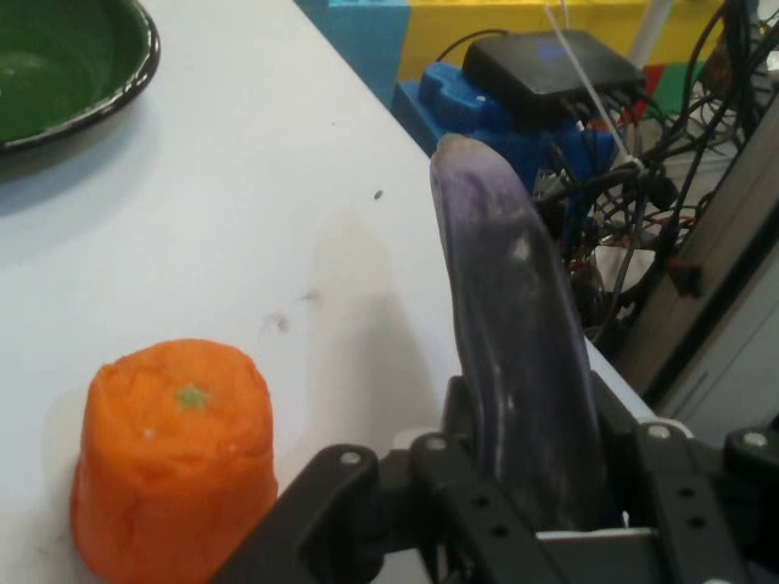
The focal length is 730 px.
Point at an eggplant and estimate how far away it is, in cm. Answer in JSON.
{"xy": [517, 366], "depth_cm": 16.4}
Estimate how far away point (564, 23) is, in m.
1.416
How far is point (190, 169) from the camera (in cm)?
35.5
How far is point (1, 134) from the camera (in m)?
0.339
